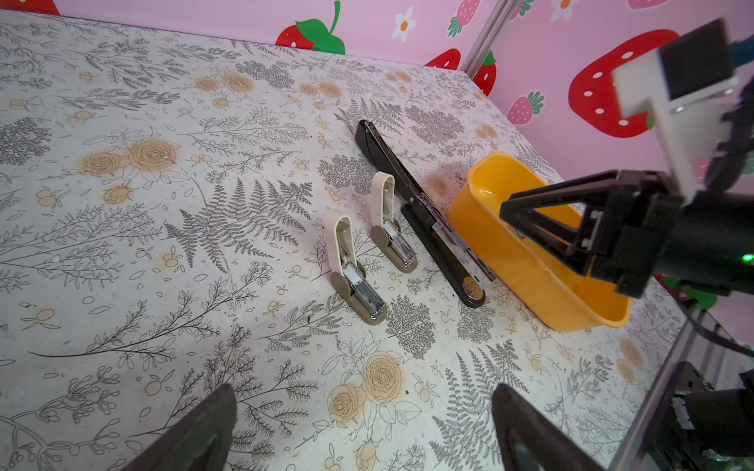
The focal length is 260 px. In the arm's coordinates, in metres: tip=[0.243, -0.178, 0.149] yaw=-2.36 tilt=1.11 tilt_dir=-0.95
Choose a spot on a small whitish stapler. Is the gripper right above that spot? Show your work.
Small whitish stapler: at (349, 282)
Spot straight below the gripper: (307, 427)
Gap right in the picture ~ 0.024 m
Gap up in the picture ~ 0.109 m
Picture right, in the arm's axes = (cos(yaw), sin(yaw)) = (cos(-2.36), sin(-2.36)) = (-0.710, -0.704)
Picture up, in the arm's axes = (-sin(yaw), cos(yaw)) = (0.704, -0.710)
Move = gap right * picture right + gap up * picture up = 0.024 * (-0.710, -0.704) + 0.109 * (0.704, -0.710) = (0.060, -0.094) m
Goal = tip + move = (0.243, -0.178) + (0.060, -0.094) = (0.303, -0.272) m
Length of the move = sqrt(0.060**2 + (-0.094)**2) = 0.112 m
Lined up (within 0.02 m)? 0.112 >= 0.02, so no
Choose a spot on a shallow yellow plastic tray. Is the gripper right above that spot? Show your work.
Shallow yellow plastic tray: at (574, 303)
Spot straight below the gripper: (307, 427)
Gap right in the picture ~ 0.285 m
Gap up in the picture ~ 0.110 m
Picture right, in the arm's axes = (cos(yaw), sin(yaw)) = (cos(-2.36), sin(-2.36)) = (-0.710, -0.704)
Picture up, in the arm's axes = (-sin(yaw), cos(yaw)) = (0.704, -0.710)
Move = gap right * picture right + gap up * picture up = 0.285 * (-0.710, -0.704) + 0.110 * (0.704, -0.710) = (-0.125, -0.279) m
Goal = tip + move = (0.243, -0.178) + (-0.125, -0.279) = (0.118, -0.457) m
Length of the move = sqrt((-0.125)**2 + (-0.279)**2) = 0.306 m
Lined up (within 0.02 m)? 0.306 >= 0.02, so no
